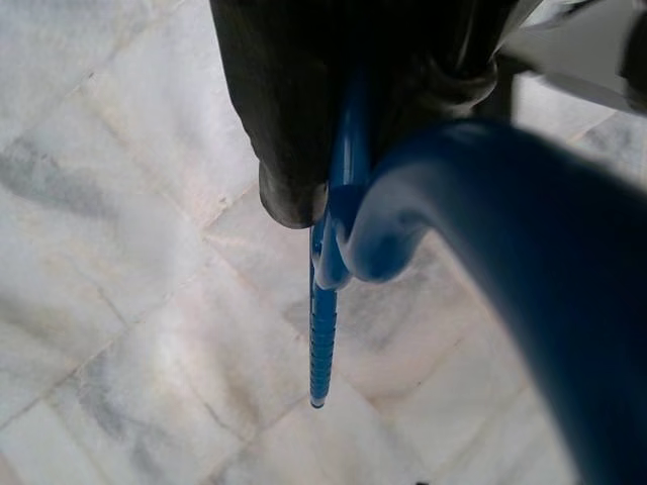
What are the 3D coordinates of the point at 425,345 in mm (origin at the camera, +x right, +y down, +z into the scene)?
(165, 162, 655)

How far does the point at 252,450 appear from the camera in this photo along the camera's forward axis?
0.668 metres

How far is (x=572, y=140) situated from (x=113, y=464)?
0.920 meters

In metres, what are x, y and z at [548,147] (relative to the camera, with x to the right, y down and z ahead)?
(0.037, -0.016, 0.066)

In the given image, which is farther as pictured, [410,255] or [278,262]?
[278,262]

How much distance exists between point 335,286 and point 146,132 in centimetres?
59.1

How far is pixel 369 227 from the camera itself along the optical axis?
69 mm

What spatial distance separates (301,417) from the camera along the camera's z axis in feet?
2.177

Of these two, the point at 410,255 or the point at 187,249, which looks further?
the point at 187,249

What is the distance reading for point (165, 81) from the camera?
0.588 metres

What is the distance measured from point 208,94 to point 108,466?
628 millimetres

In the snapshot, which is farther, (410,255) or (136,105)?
(136,105)

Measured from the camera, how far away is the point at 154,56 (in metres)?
0.583

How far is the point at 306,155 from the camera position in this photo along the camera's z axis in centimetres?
6.9

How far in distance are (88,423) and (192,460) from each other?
180 mm

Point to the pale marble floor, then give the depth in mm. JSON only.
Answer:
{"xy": [122, 263], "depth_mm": 621}

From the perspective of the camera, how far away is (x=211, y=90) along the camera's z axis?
59.5 cm

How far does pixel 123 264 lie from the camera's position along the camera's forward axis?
2.039ft
